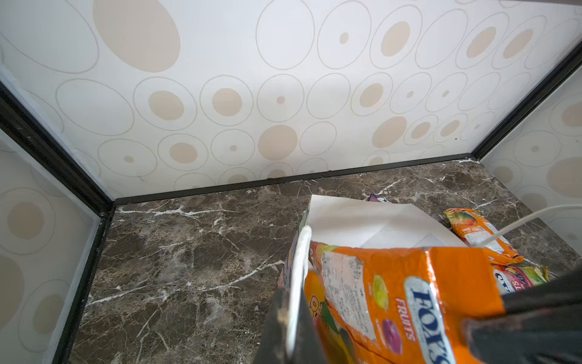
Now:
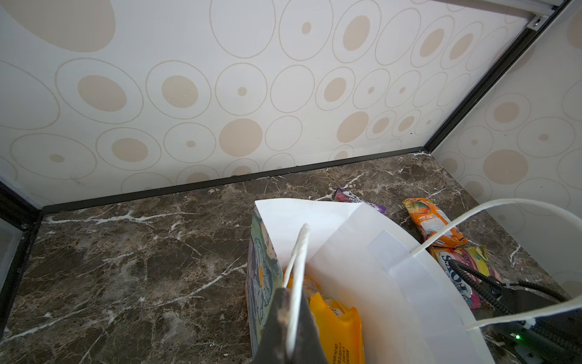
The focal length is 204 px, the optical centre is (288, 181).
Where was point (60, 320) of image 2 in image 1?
[127, 293]
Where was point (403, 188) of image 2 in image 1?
[445, 197]
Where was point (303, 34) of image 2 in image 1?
[340, 43]
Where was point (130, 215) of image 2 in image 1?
[181, 209]
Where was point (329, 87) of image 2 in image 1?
[365, 93]
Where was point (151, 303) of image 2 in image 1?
[196, 288]
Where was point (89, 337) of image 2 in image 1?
[148, 310]
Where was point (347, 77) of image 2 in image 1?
[384, 82]
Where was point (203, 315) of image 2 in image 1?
[240, 305]
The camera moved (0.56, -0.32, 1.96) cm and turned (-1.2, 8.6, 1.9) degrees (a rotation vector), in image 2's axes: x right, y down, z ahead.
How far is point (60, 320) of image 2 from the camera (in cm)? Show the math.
Match in image 1: (127, 293)
Lens distortion: small, but non-square pixels can throw off triangulation
Estimated depth: about 31.0 cm
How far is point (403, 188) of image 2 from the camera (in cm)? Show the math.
Match in image 1: (445, 197)
Lens distortion: small
Corrected for the turn = (445, 197) rotated by (1.2, -8.6, -1.9) degrees = (401, 187)
Parallax in x = 401 - 403 = -2 px, too small to triangulate
Estimated depth: about 63.4 cm
